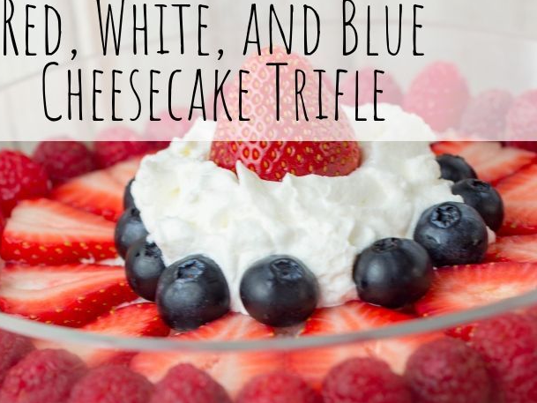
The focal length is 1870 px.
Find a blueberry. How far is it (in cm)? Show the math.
Position in the image: (279, 290)
Edge pixels: (240, 284), (318, 297)
Apparent size = sqrt((318 - 240)**2 + (297 - 284)**2) = 79 px
Actual size ~ 1.9 cm
Distance = focal length * actual size / apparent size = 1870 * 1.9 / 79 = 45.0 cm
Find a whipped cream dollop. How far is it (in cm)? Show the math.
Position in the image: (289, 204)
Edge pixels: (144, 219), (450, 190)
Apparent size = sqrt((450 - 144)**2 + (219 - 190)**2) = 307 px
Actual size ~ 7.7 cm
Distance = focal length * actual size / apparent size = 1870 * 7.7 / 307 = 46.9 cm
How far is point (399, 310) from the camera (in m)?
0.445
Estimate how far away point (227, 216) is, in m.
0.463
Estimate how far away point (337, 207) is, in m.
0.461
